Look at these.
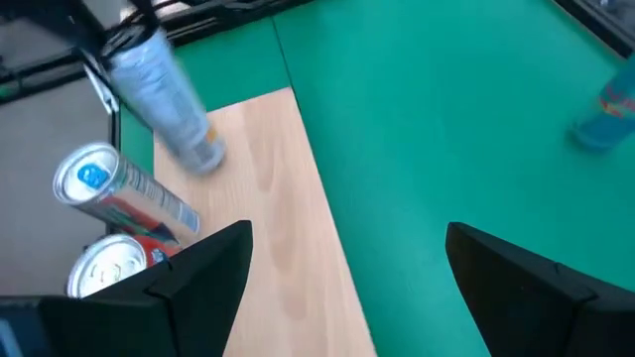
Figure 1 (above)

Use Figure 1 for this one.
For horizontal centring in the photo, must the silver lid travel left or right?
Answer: Right
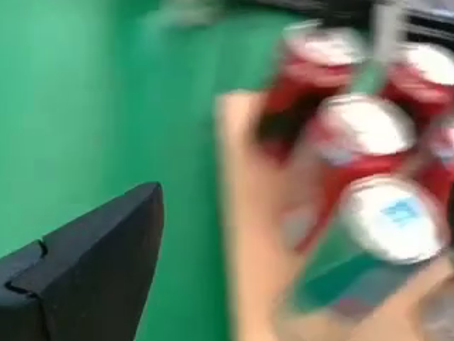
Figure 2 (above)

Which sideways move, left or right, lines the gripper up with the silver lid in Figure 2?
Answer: Right
